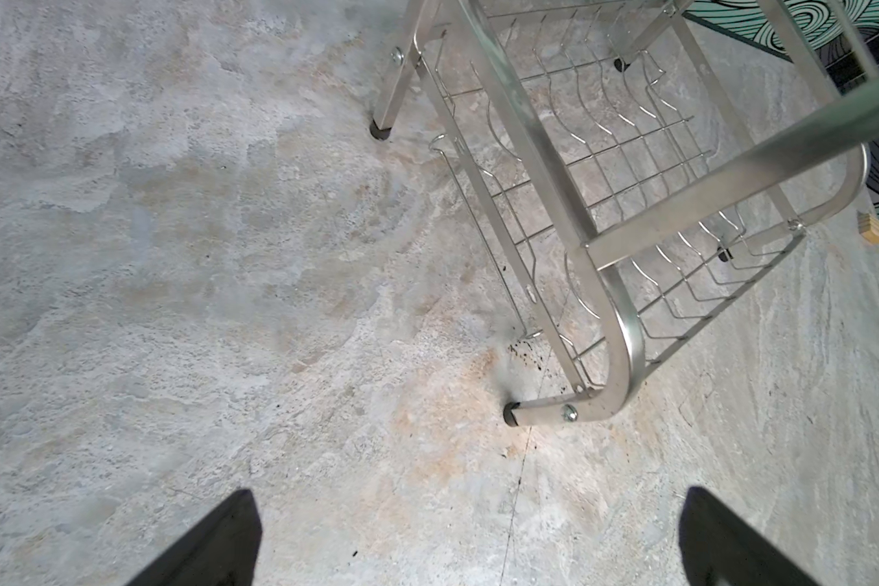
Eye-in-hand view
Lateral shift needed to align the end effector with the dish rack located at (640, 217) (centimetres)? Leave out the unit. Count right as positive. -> 6.7
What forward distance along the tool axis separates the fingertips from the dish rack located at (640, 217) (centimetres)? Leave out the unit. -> 9.3
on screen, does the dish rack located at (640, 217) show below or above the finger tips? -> above
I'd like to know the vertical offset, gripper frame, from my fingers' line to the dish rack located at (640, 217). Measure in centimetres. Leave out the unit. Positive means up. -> 2.5
